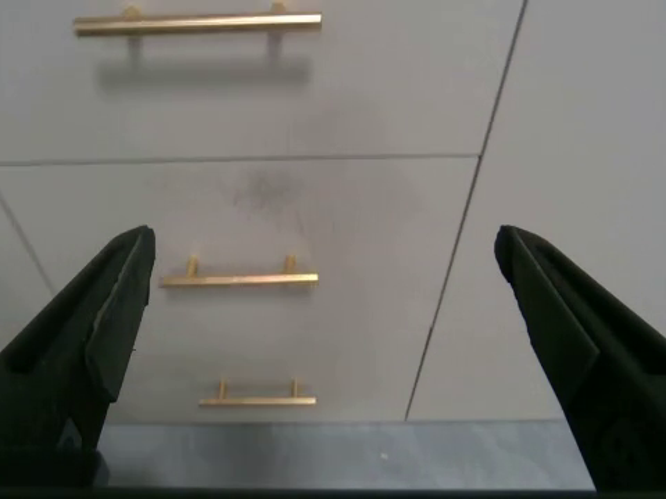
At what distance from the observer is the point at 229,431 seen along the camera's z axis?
0.750 meters

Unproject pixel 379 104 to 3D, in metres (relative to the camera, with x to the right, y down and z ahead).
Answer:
(0.034, -0.106, 0.339)

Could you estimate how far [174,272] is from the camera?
0.442 m

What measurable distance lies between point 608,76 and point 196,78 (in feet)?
0.960

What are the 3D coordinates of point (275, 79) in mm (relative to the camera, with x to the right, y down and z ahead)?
(-40, -120, 318)

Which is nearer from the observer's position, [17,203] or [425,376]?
[17,203]

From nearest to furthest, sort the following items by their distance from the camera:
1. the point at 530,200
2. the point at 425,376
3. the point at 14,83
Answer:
the point at 14,83 < the point at 530,200 < the point at 425,376

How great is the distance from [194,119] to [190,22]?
8.2 cm

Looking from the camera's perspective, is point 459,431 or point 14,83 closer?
point 14,83

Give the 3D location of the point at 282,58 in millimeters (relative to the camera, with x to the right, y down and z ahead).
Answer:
(-34, -130, 308)

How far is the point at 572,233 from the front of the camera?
17.53 inches

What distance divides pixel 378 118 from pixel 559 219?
20.6 cm

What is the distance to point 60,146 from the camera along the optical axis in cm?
33.6

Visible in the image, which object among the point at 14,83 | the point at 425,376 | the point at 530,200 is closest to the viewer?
the point at 14,83

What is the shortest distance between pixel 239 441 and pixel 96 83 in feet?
2.004

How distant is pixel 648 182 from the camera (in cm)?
41.0

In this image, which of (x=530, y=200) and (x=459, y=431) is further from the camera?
(x=459, y=431)

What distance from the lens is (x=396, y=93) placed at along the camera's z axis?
33.4 cm

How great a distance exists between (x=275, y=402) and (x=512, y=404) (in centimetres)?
35.2

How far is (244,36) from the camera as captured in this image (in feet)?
0.968

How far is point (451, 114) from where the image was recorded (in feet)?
1.147

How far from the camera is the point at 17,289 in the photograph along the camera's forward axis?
0.439 m
